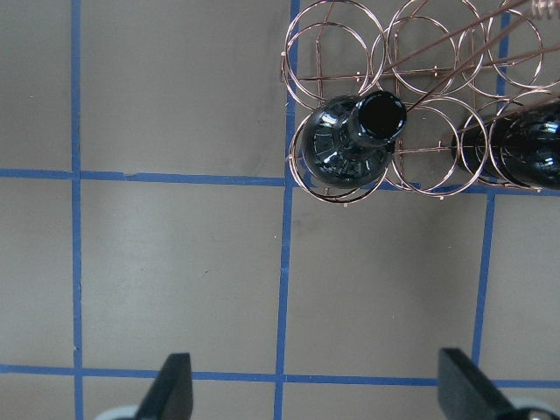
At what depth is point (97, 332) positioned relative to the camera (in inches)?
18.98

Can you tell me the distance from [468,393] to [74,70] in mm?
484

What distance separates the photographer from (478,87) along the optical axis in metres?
0.459

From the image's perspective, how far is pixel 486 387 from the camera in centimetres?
11.6

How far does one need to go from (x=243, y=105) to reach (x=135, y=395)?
371mm

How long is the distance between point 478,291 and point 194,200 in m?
0.352

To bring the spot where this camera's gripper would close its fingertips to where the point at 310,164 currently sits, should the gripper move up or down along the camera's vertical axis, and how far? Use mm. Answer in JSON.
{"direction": "up", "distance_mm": 93}

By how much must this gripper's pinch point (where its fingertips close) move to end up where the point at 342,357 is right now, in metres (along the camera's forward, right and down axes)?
(0.329, 0.059, 0.121)

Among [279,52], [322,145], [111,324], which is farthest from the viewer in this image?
[111,324]

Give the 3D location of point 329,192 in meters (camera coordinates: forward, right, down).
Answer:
(0.463, 0.051, -0.017)

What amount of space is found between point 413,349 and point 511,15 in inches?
15.79

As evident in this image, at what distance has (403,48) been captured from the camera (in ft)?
1.481

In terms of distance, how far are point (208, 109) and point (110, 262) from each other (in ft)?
0.692

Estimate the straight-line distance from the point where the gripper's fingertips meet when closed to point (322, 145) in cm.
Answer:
16.9

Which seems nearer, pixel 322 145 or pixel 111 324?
pixel 322 145

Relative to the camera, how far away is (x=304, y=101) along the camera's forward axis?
1.499ft

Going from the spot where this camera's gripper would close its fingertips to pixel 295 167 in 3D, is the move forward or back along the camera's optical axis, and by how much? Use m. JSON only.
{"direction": "forward", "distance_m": 0.251}

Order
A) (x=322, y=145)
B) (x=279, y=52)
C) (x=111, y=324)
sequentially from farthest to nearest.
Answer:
(x=111, y=324) → (x=279, y=52) → (x=322, y=145)

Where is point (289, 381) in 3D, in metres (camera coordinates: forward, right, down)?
(0.491, 0.005, 0.211)

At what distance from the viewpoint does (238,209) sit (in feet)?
1.536

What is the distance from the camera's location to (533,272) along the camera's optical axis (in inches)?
18.88

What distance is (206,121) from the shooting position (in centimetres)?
45.7

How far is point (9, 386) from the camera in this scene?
1.602 feet

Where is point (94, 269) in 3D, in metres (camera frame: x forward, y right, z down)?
(0.474, -0.224, 0.073)

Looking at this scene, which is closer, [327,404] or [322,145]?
[322,145]

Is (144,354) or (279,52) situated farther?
(144,354)

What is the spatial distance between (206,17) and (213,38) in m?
0.023
